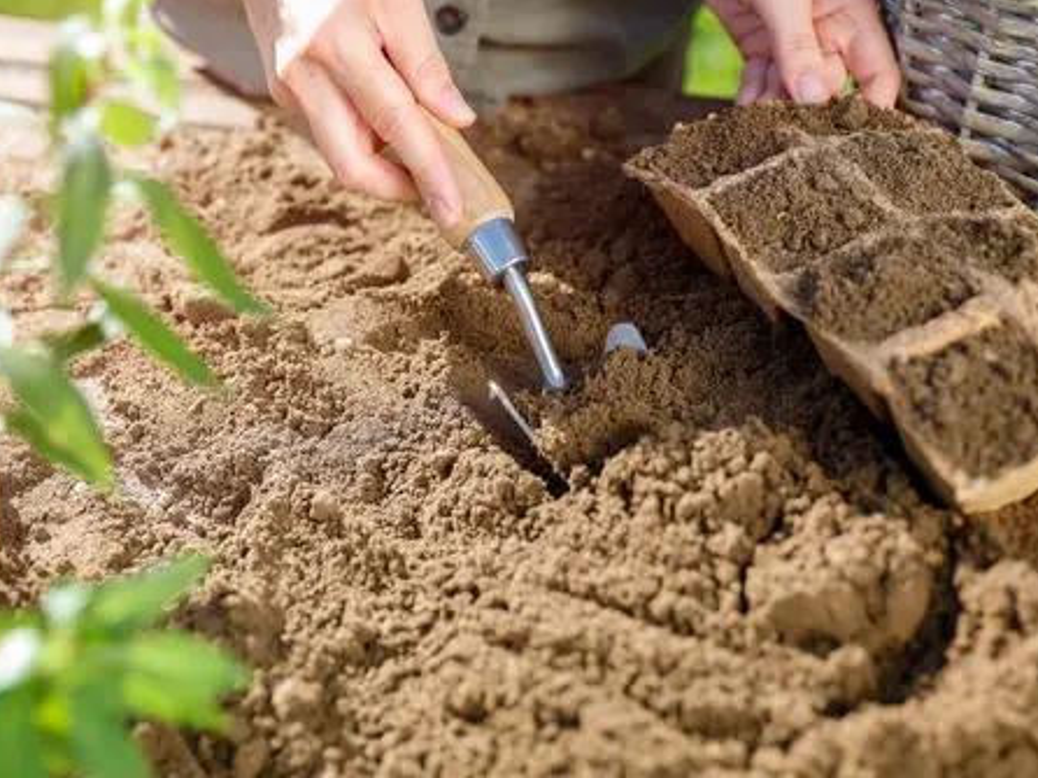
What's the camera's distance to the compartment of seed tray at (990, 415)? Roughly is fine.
About 0.65 meters

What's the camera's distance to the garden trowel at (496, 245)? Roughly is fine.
About 0.76 meters

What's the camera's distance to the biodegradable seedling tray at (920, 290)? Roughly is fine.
About 0.68 meters

